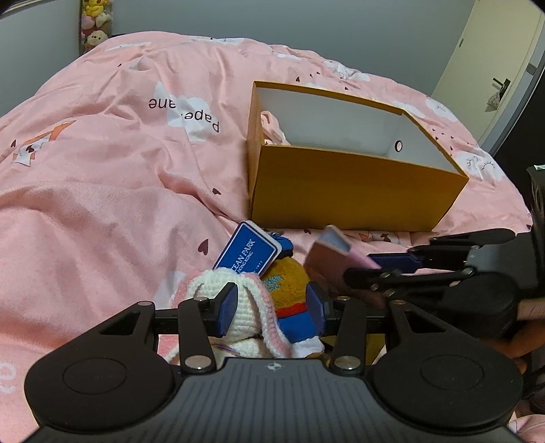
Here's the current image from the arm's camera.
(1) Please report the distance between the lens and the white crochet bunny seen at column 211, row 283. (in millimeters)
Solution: 175 millimeters
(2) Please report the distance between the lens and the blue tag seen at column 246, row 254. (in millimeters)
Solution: 216 millimeters
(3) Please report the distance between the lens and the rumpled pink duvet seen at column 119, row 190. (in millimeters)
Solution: 185 millimeters
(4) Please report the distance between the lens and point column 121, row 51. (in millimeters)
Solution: 546 millimeters
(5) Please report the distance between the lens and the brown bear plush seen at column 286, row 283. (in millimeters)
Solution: 214 millimeters
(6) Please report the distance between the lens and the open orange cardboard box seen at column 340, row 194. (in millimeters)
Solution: 286 millimeters
